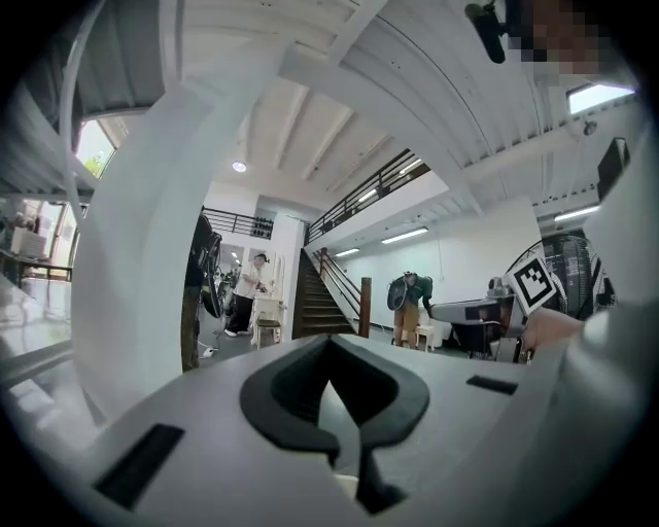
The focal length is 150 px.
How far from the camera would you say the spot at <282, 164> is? 622 cm.
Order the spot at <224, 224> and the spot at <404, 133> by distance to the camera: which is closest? The spot at <404, 133>.
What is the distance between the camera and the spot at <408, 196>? 243 cm.
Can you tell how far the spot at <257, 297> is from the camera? 243 cm.
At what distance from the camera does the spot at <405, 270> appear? 393 cm.
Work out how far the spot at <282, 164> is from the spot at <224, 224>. 370 cm.
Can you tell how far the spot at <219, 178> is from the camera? 540 cm.
